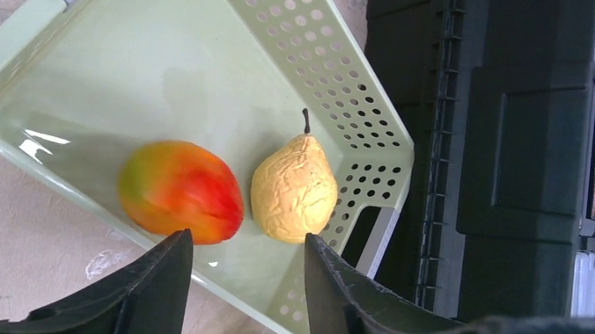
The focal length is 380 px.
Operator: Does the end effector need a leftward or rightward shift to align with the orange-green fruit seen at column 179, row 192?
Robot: Left, that's it.
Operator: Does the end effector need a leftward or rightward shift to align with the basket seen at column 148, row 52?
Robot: Left, that's it.
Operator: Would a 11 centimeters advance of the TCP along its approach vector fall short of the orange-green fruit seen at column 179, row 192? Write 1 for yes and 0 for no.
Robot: 0
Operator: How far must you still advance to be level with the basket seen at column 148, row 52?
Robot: I'd say 0.160 meters.
